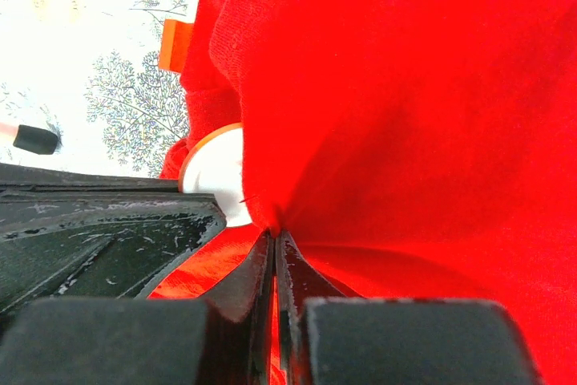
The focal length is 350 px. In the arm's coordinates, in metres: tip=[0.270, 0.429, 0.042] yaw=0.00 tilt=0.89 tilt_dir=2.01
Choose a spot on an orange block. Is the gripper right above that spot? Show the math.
Orange block: at (175, 38)
Spot straight below the gripper: (305, 226)
Gap right in the image ≈ -0.058 m
Gap up in the image ≈ 0.094 m
Image right, in the arm's axes = (cos(yaw), sin(yaw)) = (cos(0.00), sin(0.00)) = (1.000, 0.000)
Image up, in the arm's axes = (-sin(yaw), cos(yaw)) = (0.000, 1.000)
Move = gap right × image right + gap up × image up = -0.058 × (1.000, 0.000) + 0.094 × (0.000, 1.000) = (-0.058, 0.094) m
Target = tip + move = (0.270, 0.429) + (-0.058, 0.094) = (0.212, 0.523) m
Distance to move = √((-0.058)² + 0.094²) = 0.110 m
Lined up (within 0.02 m)? 0.110 ≥ 0.02, so no
